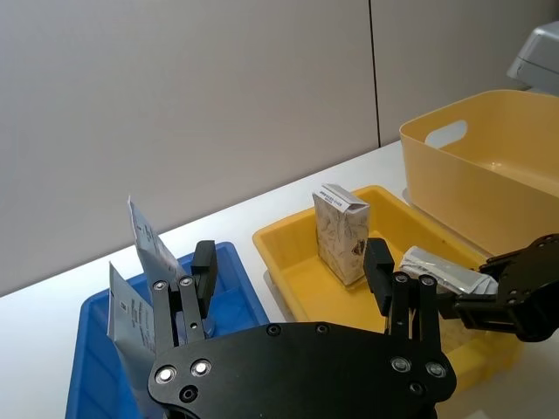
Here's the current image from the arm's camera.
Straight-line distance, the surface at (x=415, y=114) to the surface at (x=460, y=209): 38.6 cm.
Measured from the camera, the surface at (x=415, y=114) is 73.2 cm away.
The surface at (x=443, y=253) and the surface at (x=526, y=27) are 70.8 cm apart.
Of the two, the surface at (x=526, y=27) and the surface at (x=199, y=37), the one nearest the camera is the surface at (x=199, y=37).
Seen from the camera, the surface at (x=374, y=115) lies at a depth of 67.9 cm.
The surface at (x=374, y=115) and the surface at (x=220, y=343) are 64.1 cm apart.
